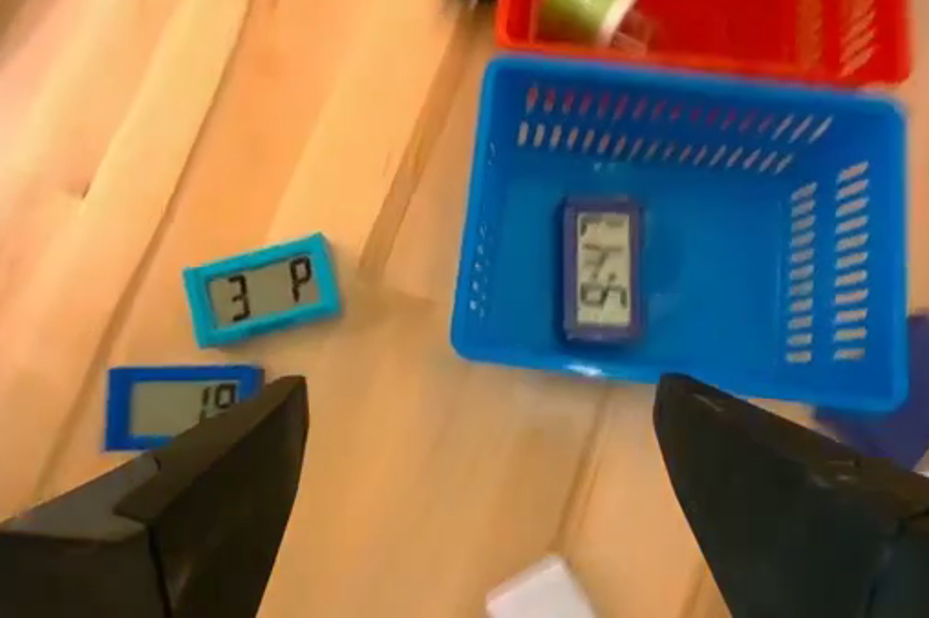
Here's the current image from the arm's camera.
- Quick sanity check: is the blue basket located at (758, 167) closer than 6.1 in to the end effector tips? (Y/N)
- N
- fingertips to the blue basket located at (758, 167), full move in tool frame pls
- right 5.2 in, up 0.8 in, forward 6.5 in
